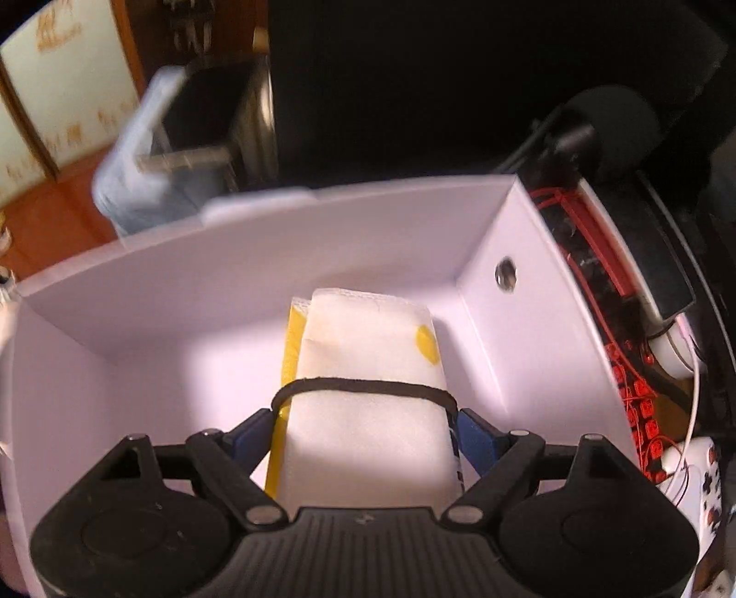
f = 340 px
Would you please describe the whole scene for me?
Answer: A black two-fingered gripper is reaching into an open white box, where a folded white and yellow item with a dark band around it sits. Electronics and cables are crowded along the right side, and a large dark area fills the top. A reddish-brown floor and pale patterned panels can be seen at the upper left.
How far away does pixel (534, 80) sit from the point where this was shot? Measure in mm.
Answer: 158 millimetres
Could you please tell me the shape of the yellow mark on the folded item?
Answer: Roughly oval.
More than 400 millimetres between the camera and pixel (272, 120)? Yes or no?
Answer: No
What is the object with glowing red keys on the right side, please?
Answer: It is a keyboard with red lighting.
